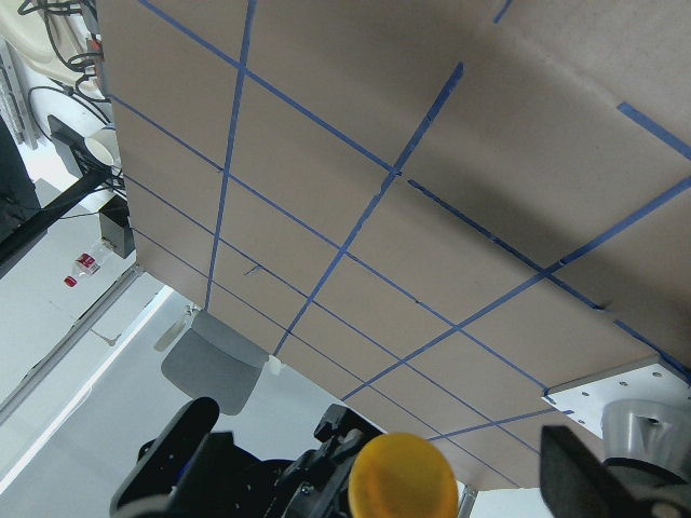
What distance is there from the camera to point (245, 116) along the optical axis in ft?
2.327

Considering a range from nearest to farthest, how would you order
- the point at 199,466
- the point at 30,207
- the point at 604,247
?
the point at 199,466
the point at 604,247
the point at 30,207

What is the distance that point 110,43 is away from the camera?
2.405 feet

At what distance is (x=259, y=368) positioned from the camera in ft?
7.186

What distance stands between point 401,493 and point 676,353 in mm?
627

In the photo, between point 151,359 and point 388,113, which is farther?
point 151,359

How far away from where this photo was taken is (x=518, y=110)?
1.630 feet

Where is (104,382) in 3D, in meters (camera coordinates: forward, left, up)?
(2.172, 1.079, -0.554)

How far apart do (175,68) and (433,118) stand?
1.271 feet

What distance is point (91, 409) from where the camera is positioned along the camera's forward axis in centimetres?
212.8

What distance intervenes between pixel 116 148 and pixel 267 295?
17.39 inches

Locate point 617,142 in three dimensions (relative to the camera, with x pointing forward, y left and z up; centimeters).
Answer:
(47.3, -25.2, 10.7)

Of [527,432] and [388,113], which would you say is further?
[527,432]

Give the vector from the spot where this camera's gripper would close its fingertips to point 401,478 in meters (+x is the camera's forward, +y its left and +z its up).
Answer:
(0.011, -0.006, -0.016)

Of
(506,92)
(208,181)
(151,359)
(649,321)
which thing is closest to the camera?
(506,92)

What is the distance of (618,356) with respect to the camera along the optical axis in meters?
0.708

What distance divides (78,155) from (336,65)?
2.902ft

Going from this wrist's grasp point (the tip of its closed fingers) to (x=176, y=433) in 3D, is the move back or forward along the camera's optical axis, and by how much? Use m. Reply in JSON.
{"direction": "forward", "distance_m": 0.154}

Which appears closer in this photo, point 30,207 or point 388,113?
point 388,113

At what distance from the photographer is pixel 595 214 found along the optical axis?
546 mm

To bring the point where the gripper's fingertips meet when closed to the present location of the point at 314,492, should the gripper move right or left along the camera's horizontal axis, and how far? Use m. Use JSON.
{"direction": "left", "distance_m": 0.029}

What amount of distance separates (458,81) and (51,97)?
96.7 centimetres

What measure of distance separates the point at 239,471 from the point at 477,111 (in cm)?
40.9

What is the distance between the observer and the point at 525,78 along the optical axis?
0.470 meters

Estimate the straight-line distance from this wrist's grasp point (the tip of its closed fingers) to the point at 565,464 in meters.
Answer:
0.055

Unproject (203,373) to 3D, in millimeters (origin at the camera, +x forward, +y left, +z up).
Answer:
(2171, 645, -515)

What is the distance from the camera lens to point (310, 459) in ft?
0.887
